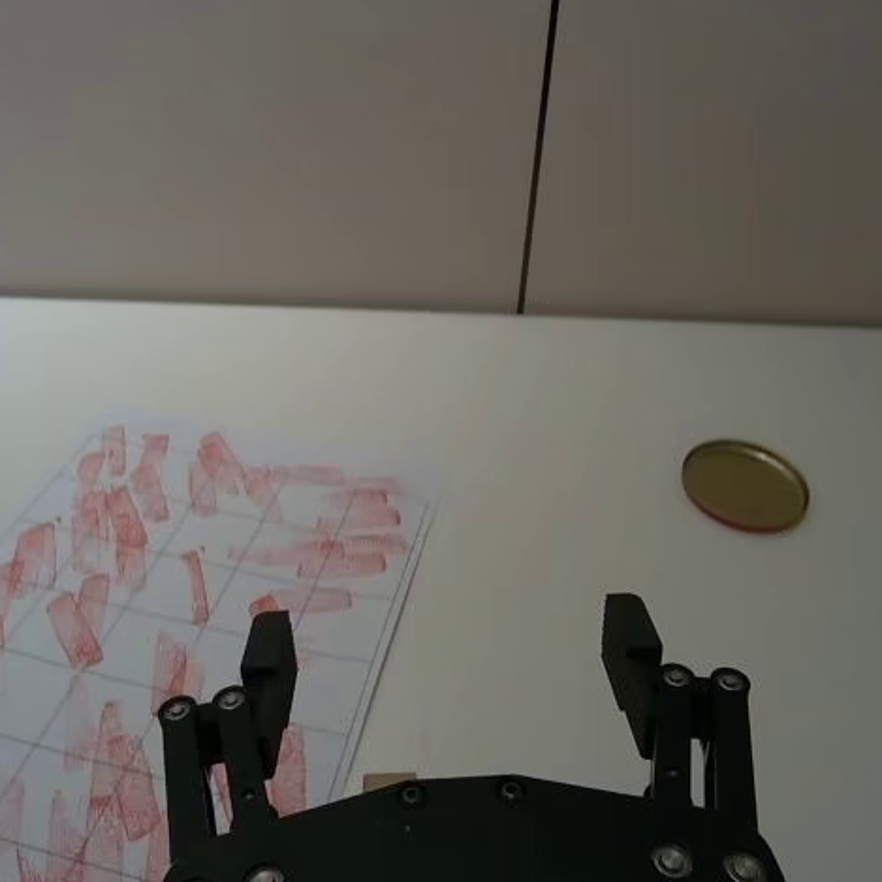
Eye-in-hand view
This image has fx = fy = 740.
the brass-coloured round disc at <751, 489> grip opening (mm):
65
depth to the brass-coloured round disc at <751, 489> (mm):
386
